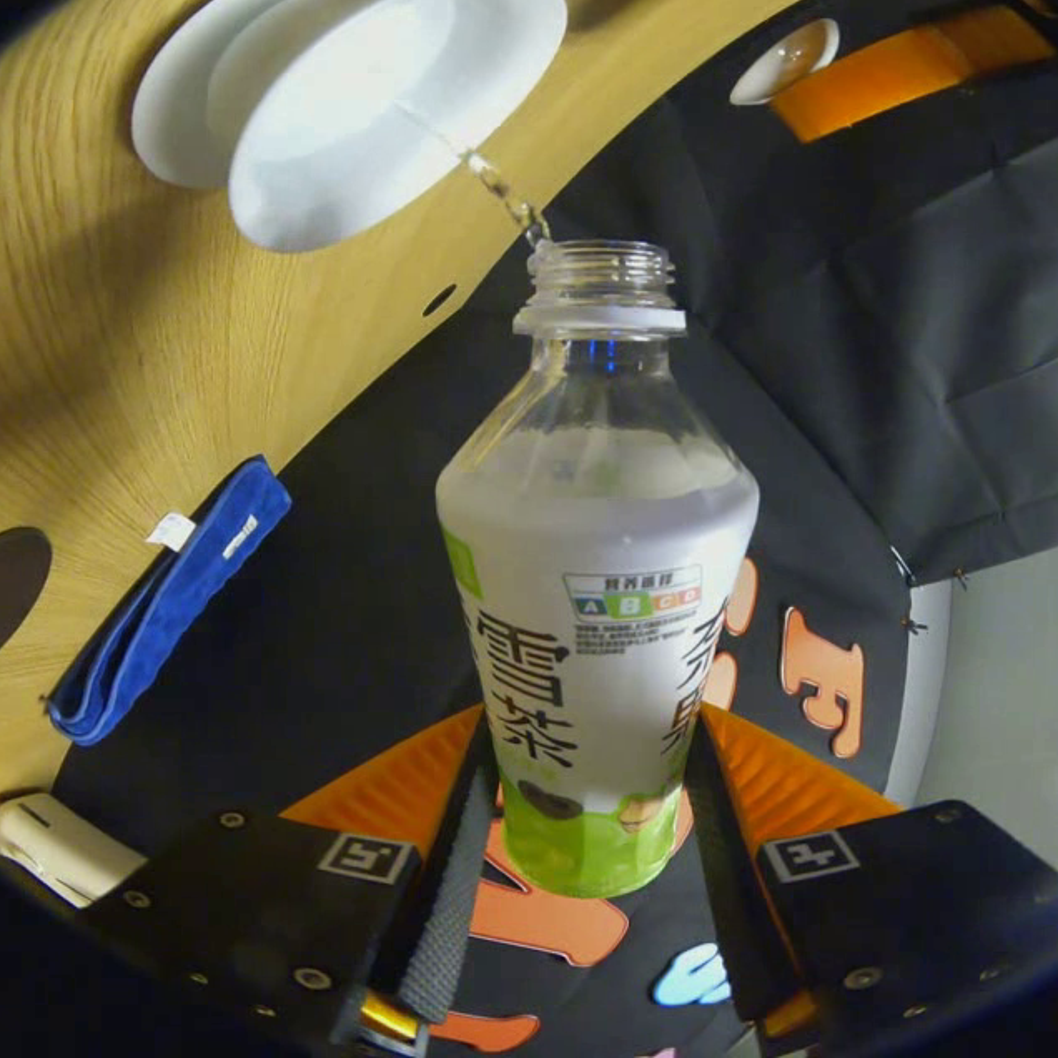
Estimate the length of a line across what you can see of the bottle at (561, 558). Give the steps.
True size ≈ 5.1 cm
Edges: (442, 528), (726, 600)
Apparent size = √((726 - 442)² + (600 - 528)²) = 293 px
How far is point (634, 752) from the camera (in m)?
0.102
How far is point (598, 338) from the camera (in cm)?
8.8
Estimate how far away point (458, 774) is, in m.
0.101
